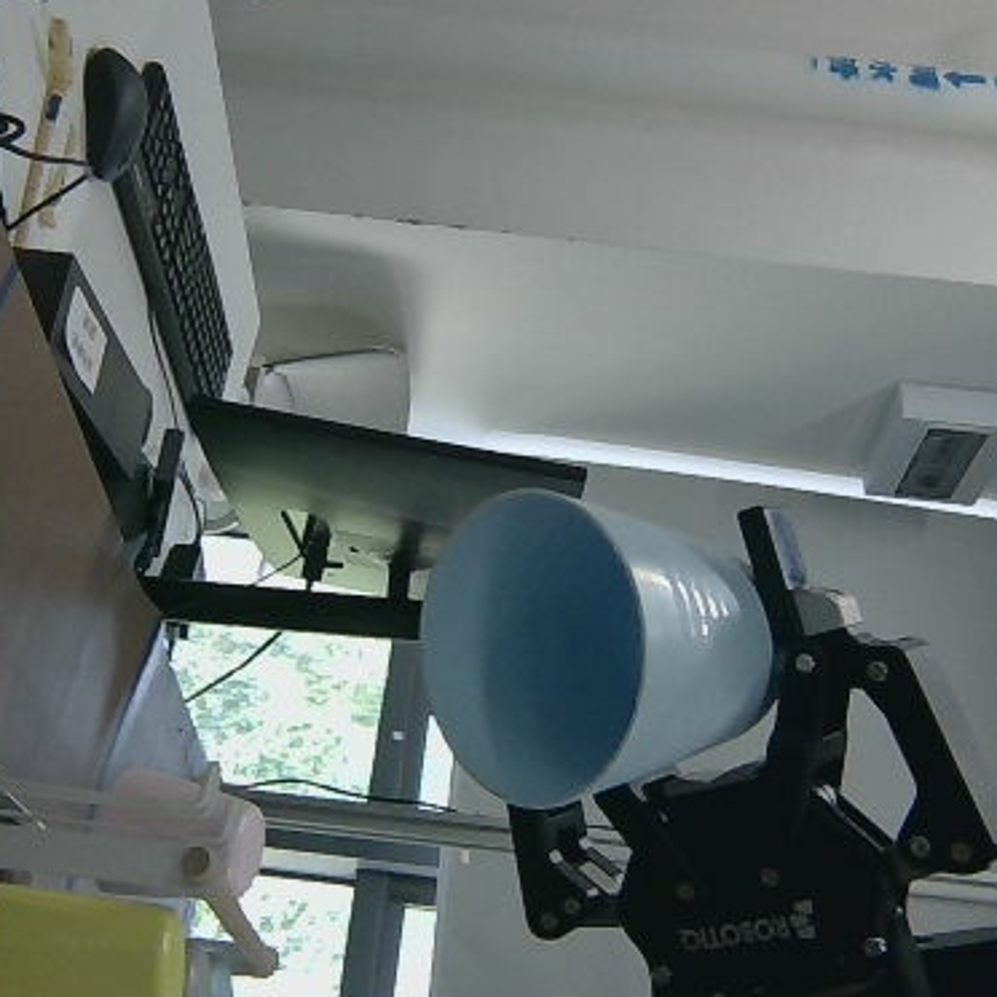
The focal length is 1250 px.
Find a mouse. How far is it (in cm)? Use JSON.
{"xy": [113, 87], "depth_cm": 104.5}
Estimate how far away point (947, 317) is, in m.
2.373
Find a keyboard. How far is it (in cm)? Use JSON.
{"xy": [154, 188], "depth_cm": 118.8}
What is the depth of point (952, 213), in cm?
236.6
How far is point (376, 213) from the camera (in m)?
2.349
